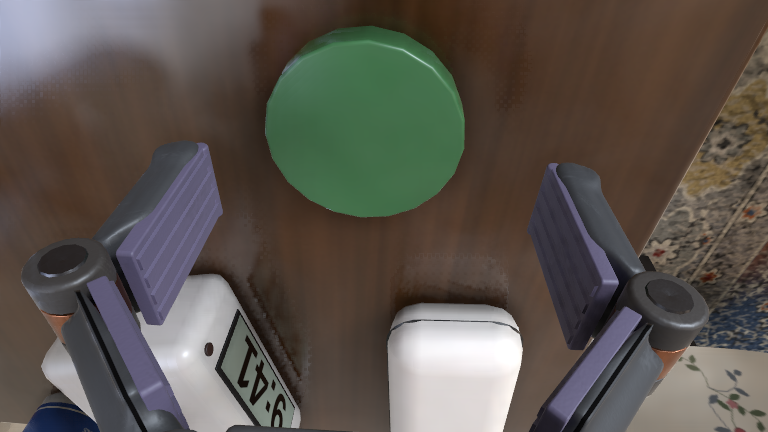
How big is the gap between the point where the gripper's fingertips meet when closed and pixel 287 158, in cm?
4.1

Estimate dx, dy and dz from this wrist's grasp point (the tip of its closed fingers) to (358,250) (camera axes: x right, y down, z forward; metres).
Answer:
(-0.009, 0.022, 0.070)

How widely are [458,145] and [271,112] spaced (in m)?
0.061

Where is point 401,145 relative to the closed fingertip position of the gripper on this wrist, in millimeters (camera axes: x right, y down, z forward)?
(8, -16, 20)

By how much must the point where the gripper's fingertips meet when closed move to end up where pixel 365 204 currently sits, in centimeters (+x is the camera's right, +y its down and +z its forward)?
(-0.4, 0.3, 3.6)

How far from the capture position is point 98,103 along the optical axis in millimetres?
168

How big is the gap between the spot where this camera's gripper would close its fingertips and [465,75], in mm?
51

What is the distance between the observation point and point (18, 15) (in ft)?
0.491

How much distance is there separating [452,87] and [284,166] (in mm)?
62

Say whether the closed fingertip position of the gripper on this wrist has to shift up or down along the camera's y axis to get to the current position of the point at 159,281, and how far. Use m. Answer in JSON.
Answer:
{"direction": "down", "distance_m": 0.022}

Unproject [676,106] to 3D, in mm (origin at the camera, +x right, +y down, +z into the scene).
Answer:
(97, -36, 157)

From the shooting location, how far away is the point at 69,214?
0.663 feet

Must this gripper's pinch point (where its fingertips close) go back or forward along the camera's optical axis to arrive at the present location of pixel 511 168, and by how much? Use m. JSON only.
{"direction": "forward", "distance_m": 0.039}

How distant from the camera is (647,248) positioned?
92.5cm

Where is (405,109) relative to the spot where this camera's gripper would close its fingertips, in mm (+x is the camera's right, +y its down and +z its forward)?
(9, -26, 11)

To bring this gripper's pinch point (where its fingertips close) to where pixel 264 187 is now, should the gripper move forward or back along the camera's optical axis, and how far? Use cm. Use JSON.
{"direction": "forward", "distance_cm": 5.1}

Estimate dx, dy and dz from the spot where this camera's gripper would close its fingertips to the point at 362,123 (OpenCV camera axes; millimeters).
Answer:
(-5, -22, 15)

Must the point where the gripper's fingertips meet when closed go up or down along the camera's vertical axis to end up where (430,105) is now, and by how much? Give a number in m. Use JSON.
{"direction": "up", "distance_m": 0.027}

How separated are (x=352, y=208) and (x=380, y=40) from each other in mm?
61

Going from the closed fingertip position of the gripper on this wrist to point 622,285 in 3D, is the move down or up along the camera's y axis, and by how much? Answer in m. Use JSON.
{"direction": "down", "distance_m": 0.022}
